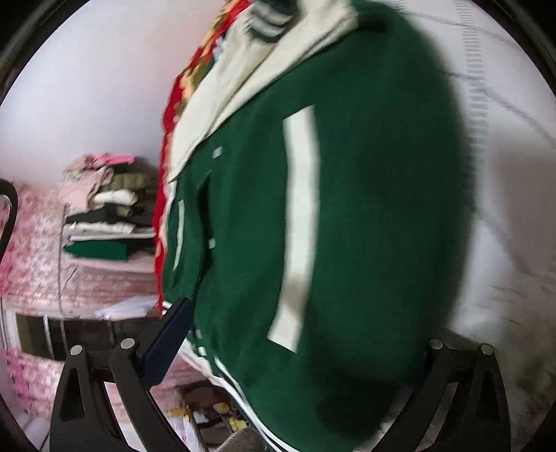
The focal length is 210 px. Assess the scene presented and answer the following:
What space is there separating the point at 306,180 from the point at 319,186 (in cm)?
1.1

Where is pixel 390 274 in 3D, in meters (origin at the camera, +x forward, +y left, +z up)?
(0.085, -0.049, -0.017)

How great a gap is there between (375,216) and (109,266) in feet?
5.835

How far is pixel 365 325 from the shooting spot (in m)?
0.090

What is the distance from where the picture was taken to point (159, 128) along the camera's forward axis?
1254mm

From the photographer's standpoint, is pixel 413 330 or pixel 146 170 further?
pixel 146 170

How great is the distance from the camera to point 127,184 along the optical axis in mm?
1272

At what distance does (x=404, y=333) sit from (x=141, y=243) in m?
1.752

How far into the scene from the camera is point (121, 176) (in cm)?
125.8

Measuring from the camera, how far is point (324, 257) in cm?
11.1

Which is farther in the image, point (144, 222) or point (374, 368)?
point (144, 222)

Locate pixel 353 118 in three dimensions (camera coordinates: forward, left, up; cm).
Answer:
(9.5, -3.9, 6.2)

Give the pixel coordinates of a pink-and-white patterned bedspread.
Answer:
(31, 250)

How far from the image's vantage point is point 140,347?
2.46 inches

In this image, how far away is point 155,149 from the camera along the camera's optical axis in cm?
144.6

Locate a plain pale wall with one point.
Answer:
(97, 87)

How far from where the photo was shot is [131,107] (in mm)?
969

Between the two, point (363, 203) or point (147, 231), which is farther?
point (147, 231)

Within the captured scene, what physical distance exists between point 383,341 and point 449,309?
0.035 metres
